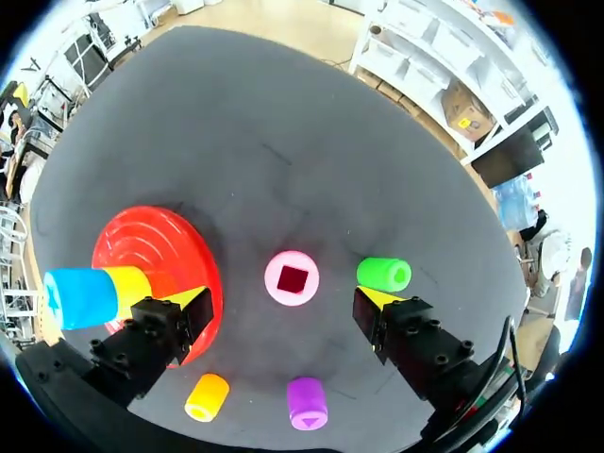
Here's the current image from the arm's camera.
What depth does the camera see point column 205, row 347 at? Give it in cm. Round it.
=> 15 centimeters.
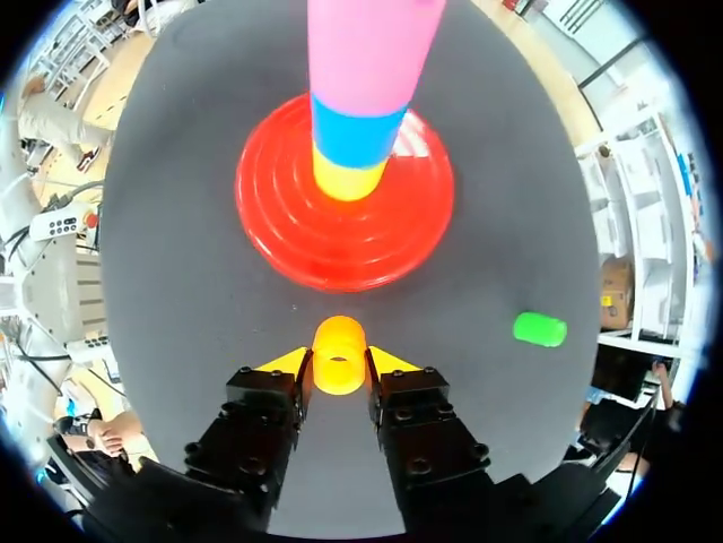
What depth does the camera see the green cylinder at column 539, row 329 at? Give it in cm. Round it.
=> 16 centimeters.
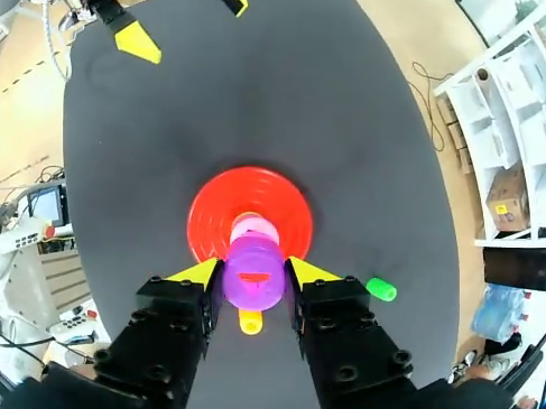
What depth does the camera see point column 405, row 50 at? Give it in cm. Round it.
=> 123 centimeters.
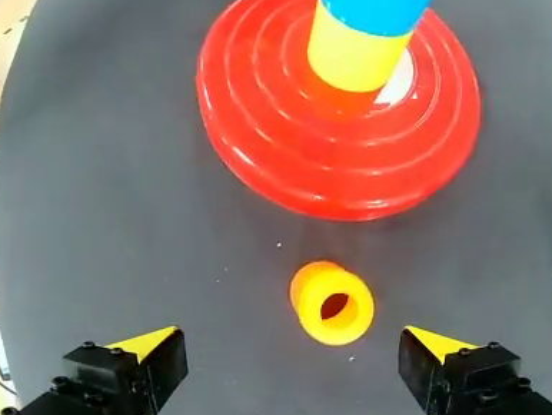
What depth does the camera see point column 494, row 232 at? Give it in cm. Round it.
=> 15 centimeters.
